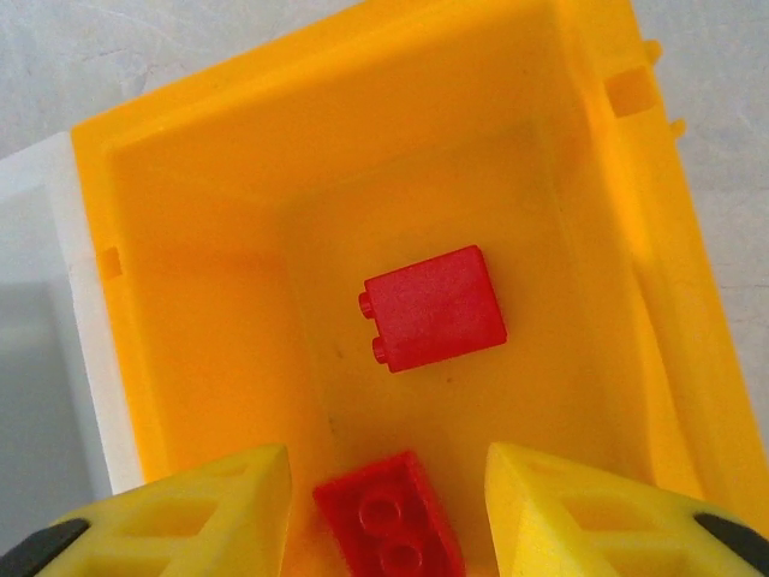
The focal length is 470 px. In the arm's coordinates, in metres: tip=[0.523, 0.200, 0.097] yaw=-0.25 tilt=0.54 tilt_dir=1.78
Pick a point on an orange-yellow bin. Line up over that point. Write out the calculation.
Orange-yellow bin: pixel (216, 302)
Spot straight below the gripper: (440, 394)
Gap right in the image: about -0.056 m
Gap up in the image: about 0.033 m
Image right, in the arm's axes = (cos(yaw), sin(yaw)) = (cos(-0.25), sin(-0.25)) = (0.969, -0.247)
Image up, in the arm's axes = (-sin(yaw), cos(yaw)) = (0.247, 0.969)
Move = gap right * image right + gap up * image up = -0.056 * (0.969, -0.247) + 0.033 * (0.247, 0.969) = (-0.046, 0.046) m
New position = tip + move = (0.523, 0.200) + (-0.046, 0.046) = (0.477, 0.246) m
Length of the move = sqrt((-0.046)^2 + 0.046^2) = 0.065 m
Lined up already (within 0.02 m)? 0.065 >= 0.02, so no
